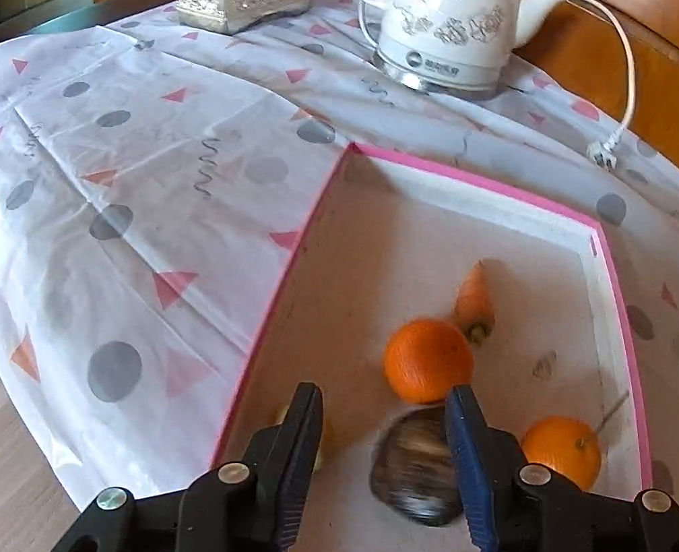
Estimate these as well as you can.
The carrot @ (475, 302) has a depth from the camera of 8 inches.
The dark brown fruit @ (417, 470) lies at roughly 6 inches from the camera.
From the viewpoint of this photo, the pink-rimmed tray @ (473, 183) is 10 inches away.
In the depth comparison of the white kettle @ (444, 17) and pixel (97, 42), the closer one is the white kettle @ (444, 17).
